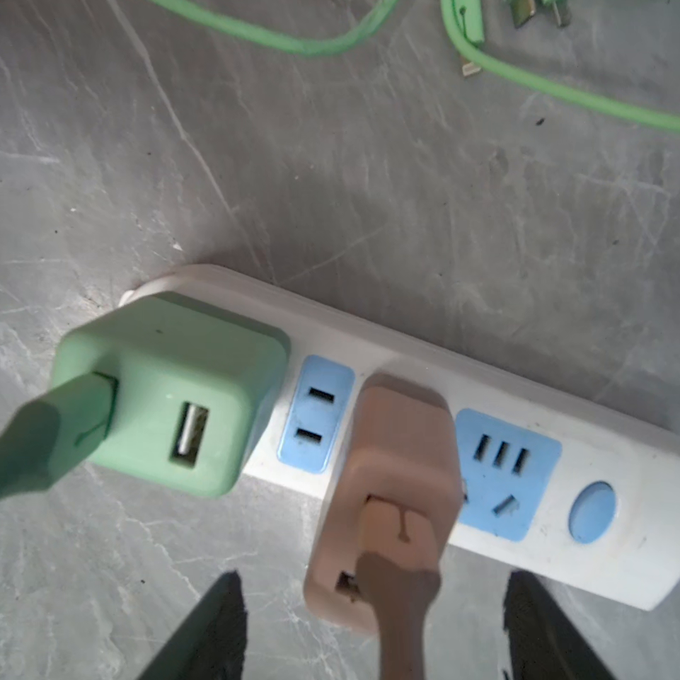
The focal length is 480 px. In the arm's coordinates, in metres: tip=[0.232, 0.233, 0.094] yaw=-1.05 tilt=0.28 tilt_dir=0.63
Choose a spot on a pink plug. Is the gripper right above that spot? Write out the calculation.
Pink plug: pixel (396, 448)
Where the gripper would land: (371, 576)
Offset right in the picture: about 0.006 m
Offset up in the picture: about 0.025 m
Picture right, in the arm's axes = (cos(yaw), sin(yaw)) = (cos(-1.05), sin(-1.05)) = (0.498, -0.867)
Picture up, in the arm's axes = (-sin(yaw), cos(yaw)) = (0.867, 0.498)
Move = offset right * picture right + offset up * picture up = 0.006 * (0.498, -0.867) + 0.025 * (0.867, 0.498) = (0.025, 0.007) m
Goal = tip + move = (0.232, 0.233) + (0.025, 0.007) = (0.257, 0.240) m
Length of the move = sqrt(0.025^2 + 0.007^2) = 0.026 m
Lined up (within 0.02 m)? 0.026 >= 0.02, so no
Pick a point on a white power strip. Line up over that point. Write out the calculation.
White power strip: pixel (656, 494)
Where the gripper would land: (371, 576)
Offset right in the picture: about 0.086 m
Offset up in the picture: about -0.009 m (measured parallel to the ground, though from here the point appears above the landing spot)
Picture right, in the arm's axes = (cos(yaw), sin(yaw)) = (cos(-1.05), sin(-1.05)) = (0.498, -0.867)
Picture up, in the arm's axes = (-sin(yaw), cos(yaw)) = (0.867, 0.498)
Move = offset right * picture right + offset up * picture up = 0.086 * (0.498, -0.867) + (-0.009) * (0.867, 0.498) = (0.035, -0.079) m
Goal = tip + move = (0.232, 0.233) + (0.035, -0.079) = (0.267, 0.154) m
Length of the move = sqrt(0.035^2 + (-0.079)^2) = 0.086 m
Already lined up (within 0.02 m)? 0.086 >= 0.02, so no
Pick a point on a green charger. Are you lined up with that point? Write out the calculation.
Green charger: pixel (168, 390)
Where the gripper would land: (371, 576)
Offset right in the picture: about -0.038 m
Offset up in the picture: about 0.038 m
Picture right, in the arm's axes = (cos(yaw), sin(yaw)) = (cos(-1.05), sin(-1.05)) = (0.498, -0.867)
Picture up, in the arm's axes = (-sin(yaw), cos(yaw)) = (0.867, 0.498)
Move = offset right * picture right + offset up * picture up = -0.038 * (0.498, -0.867) + 0.038 * (0.867, 0.498) = (0.014, 0.052) m
Goal = tip + move = (0.232, 0.233) + (0.014, 0.052) = (0.246, 0.285) m
Length of the move = sqrt(0.014^2 + 0.052^2) = 0.054 m
Lined up (within 0.02 m)? 0.054 >= 0.02, so no
